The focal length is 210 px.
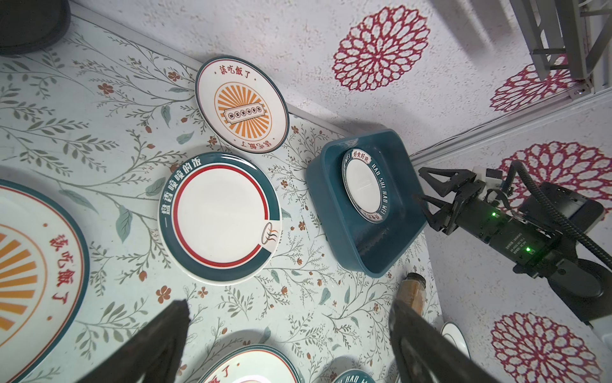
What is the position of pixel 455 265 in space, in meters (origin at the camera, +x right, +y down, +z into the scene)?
(0.518, 0.216, 0.656)

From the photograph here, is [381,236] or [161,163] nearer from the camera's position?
[161,163]

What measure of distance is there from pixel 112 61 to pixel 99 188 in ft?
0.563

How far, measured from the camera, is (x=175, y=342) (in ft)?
0.270

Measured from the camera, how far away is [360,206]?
0.494m

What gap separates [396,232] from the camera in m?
0.525

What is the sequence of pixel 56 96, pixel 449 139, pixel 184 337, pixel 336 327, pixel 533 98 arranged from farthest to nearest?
pixel 449 139, pixel 533 98, pixel 336 327, pixel 56 96, pixel 184 337

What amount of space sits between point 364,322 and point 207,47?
573 mm

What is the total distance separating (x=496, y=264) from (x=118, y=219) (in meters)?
0.855

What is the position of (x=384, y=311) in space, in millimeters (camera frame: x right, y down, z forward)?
(216, 251, 472)

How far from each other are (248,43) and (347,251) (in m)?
0.388

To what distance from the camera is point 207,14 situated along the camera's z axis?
33.2 cm

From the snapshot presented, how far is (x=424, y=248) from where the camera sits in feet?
2.145

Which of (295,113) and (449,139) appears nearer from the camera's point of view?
(295,113)

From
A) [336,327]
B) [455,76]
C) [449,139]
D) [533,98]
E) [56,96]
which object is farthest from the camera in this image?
[449,139]

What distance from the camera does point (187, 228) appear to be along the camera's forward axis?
28.6cm

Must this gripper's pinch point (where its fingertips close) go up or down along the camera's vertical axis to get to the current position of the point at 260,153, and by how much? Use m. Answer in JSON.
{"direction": "up", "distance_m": 0.111}

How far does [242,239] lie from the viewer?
33.1cm

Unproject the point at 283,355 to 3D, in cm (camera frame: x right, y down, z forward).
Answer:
(-0.5, 21.8, 30.0)

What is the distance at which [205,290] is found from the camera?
285 mm

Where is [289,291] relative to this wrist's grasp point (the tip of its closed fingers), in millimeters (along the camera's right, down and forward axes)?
(4, 106, 259)

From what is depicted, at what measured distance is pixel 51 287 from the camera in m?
0.206

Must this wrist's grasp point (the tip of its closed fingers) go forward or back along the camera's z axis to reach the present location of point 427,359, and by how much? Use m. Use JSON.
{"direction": "back", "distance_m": 0.024}

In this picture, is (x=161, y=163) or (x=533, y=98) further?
(x=533, y=98)

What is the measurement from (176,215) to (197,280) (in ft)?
0.267

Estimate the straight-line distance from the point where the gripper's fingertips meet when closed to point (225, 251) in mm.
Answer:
236

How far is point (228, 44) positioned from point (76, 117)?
250 millimetres
